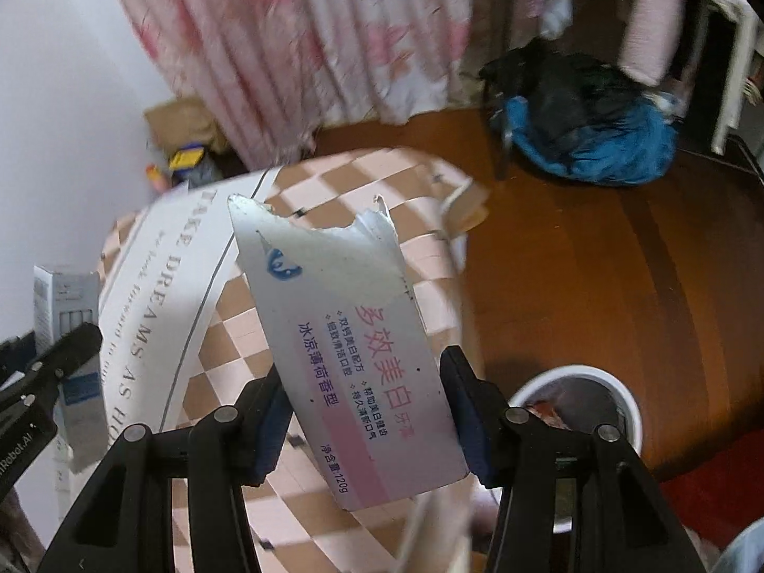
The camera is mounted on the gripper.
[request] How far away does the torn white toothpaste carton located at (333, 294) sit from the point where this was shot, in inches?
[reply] 3.8 in
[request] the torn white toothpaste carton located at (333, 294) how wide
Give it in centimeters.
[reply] 4.6 cm
